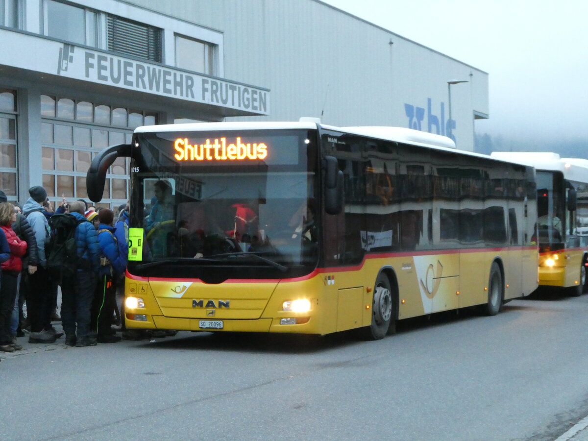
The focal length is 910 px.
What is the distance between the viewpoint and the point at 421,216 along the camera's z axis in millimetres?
13750

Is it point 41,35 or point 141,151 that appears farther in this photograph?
point 41,35

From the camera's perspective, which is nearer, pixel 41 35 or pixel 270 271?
pixel 270 271

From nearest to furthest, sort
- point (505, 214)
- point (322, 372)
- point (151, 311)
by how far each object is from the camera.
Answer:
point (322, 372), point (151, 311), point (505, 214)

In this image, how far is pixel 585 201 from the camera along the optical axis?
22.0 m

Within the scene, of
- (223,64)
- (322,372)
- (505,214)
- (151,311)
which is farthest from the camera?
(223,64)

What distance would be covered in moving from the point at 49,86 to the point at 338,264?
12336 millimetres

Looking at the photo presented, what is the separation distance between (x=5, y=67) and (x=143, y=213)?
30.0 feet

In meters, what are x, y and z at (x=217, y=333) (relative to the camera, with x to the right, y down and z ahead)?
(-1.12, 1.66, 13.36)

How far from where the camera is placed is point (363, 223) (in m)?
11.9

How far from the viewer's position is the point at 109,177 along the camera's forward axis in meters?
24.2

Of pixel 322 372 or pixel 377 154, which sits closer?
pixel 322 372

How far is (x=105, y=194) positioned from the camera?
24.3 m

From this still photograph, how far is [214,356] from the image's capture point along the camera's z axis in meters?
10.8

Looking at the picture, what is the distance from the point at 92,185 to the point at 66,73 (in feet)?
32.2

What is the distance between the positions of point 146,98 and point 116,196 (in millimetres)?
2803

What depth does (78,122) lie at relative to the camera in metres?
22.7

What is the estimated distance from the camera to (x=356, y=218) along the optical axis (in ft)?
38.4

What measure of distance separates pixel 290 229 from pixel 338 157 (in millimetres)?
1244

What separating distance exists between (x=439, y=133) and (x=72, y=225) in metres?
38.6

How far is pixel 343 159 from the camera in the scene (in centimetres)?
1151

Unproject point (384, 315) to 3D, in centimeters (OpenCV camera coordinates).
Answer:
(124, 131, 1251)

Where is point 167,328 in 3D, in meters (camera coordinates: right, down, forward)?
(-1.55, 1.32, 11.19)
